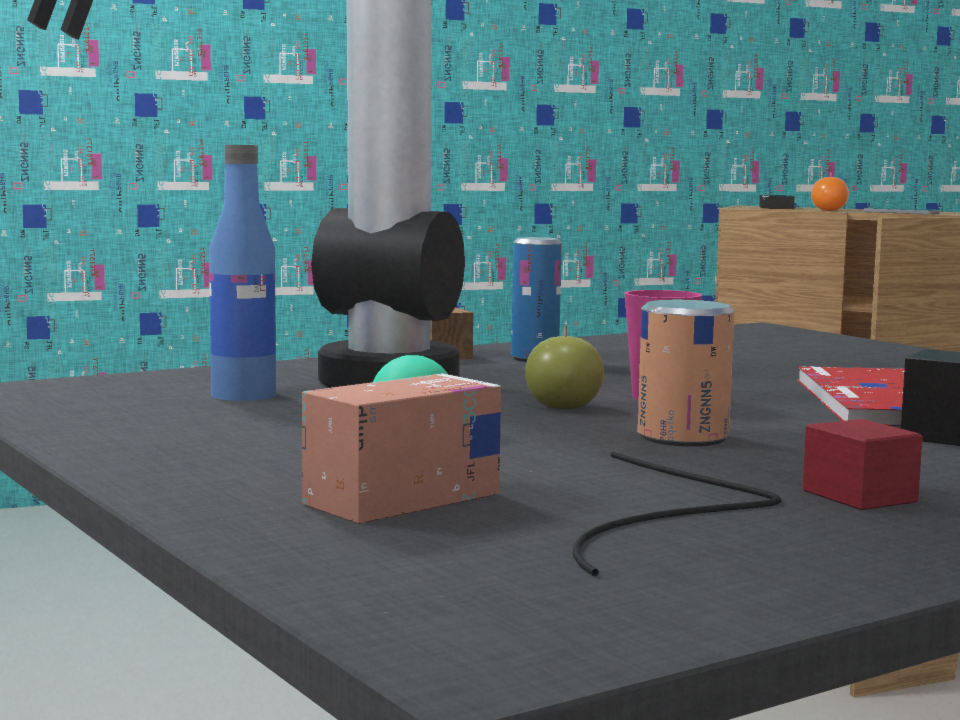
[request] Say the depth of the block near (862, 463).
[reply] 3.0 ft
[request] How far off is the can near (685, 372) from whoever took this picture?
[reply] 3.6 ft
[request] Farther one, the point at (706, 348) or the point at (802, 300)?
[reply] the point at (802, 300)
[request] Say the depth of the point at (381, 251).
[reply] 4.3 ft
[request] Distance of the point at (372, 86) from the lens?
[reply] 4.3 ft
[request] What's the z-distance of the point at (292, 583) from the camera?
[reply] 2.5 ft
